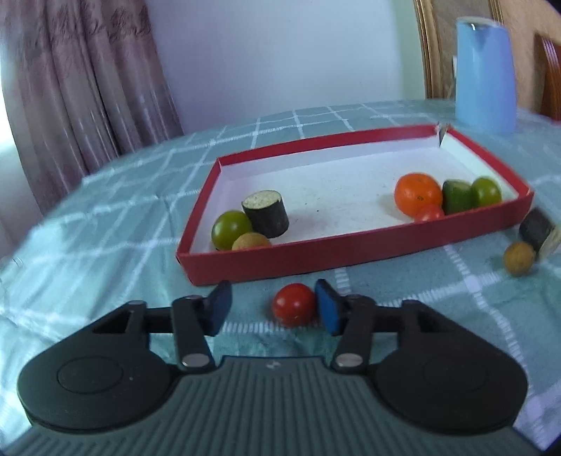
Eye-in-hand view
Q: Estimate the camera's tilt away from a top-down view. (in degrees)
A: 54°.
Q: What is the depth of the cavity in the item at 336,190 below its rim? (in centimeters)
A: 3.0 centimetres.
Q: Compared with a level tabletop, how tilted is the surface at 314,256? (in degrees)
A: 85°.
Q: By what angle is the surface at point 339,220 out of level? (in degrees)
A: 1°.
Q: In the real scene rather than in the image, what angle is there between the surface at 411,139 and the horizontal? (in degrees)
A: 67°.
